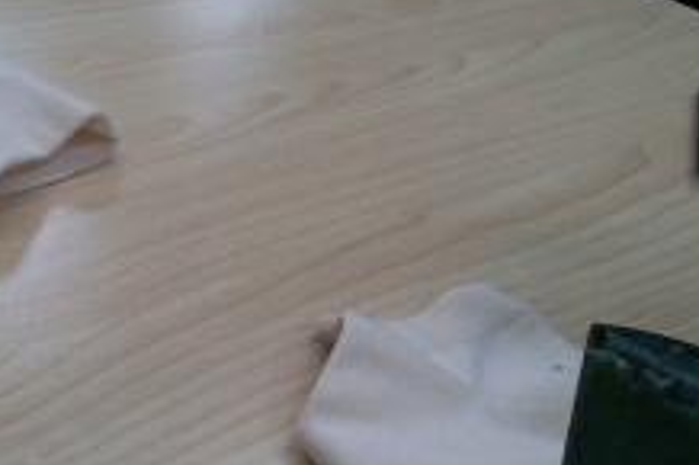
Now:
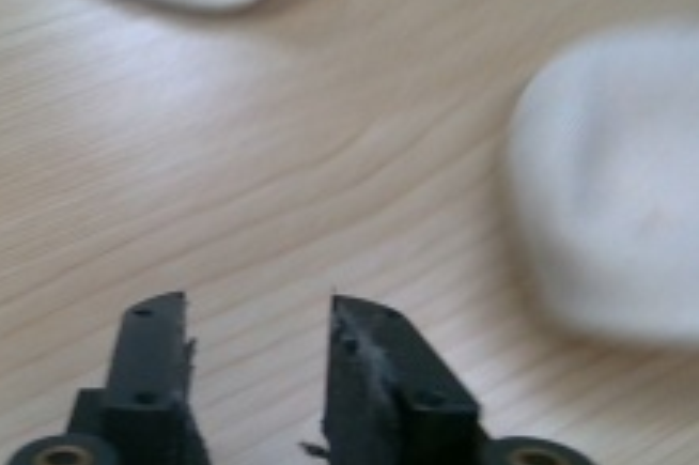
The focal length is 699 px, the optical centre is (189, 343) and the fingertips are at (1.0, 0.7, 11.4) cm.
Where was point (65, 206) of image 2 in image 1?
out of view
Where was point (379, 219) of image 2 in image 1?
[14, 429]
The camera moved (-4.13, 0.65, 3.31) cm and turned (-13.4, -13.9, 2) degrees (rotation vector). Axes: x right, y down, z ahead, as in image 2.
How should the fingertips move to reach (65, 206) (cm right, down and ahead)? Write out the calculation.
Same point in image 1: out of view, so can't triangulate
Depth by eye ≈ 16.3 cm
Right of the camera = (x − centre x) × depth ÷ focal length = (65 − 189) × 16.3 ÷ 699 = -2.9 cm
Down from the camera = (y − centre y) × depth ÷ focal length = (206 − 343) × 16.3 ÷ 699 = -3.2 cm
From the fingertips = (right, down, depth) − fingertips = (-2.9, -3.2, 16.3) − (1.0, 0.7, 11.4) = (-3.9, -3.9, 4.9) cm
Between the fingers? no
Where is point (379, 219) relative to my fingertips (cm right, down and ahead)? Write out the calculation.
Same point in image 1: (14, 429)
Lens distortion: small
Corrected for the turn = (14, 429) rotated by (13.4, 13.9, -2) degrees = (188, 267)
Shift in x = 188 − 379 = -191 px
Pixels from centre = 188 − 189 = -1 px
Depth = (focal length × move right − pixels from centre × move ahead) ÷ shift = (699 × (-4.13) − (-1) × 3.31) ÷ (-191) = (-2886.87 − (-3.31)) ÷ (-191) = -2883.56 ÷ (-191) = 15.1 cm
Right of the camera = (x − centre x) × depth ÷ focal length = (379 − 189) × 15.1 ÷ 699 = 4.1 cm
Down from the camera = (y − centre y) × depth ÷ focal length = (219 − 343) × 15.1 ÷ 699 = -2.7 cm
From the fingertips = (right, down, depth) − fingertips = (4.1, -2.7, 15.1) − (1.0, 0.7, 11.4) = (3.1, -3.4, 3.7) cm
Between the fingers? no
